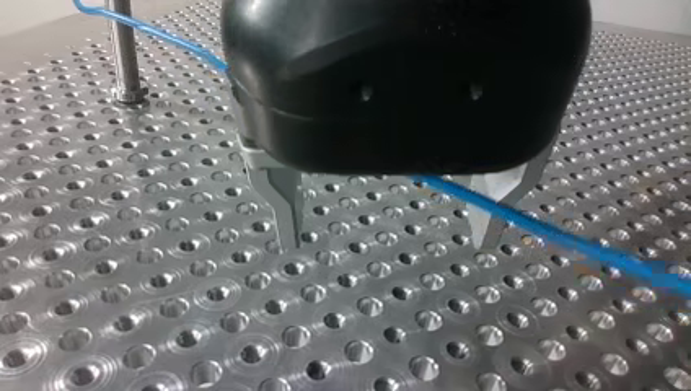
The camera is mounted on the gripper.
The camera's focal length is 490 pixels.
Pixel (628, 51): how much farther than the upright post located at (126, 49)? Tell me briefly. Pixel (628, 51) is farther by 255 mm.
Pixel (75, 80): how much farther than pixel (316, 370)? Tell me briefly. Pixel (75, 80) is farther by 150 mm.
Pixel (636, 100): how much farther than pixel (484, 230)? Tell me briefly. Pixel (636, 100) is farther by 216 mm.
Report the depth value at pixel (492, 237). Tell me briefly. It's about 176 mm away.
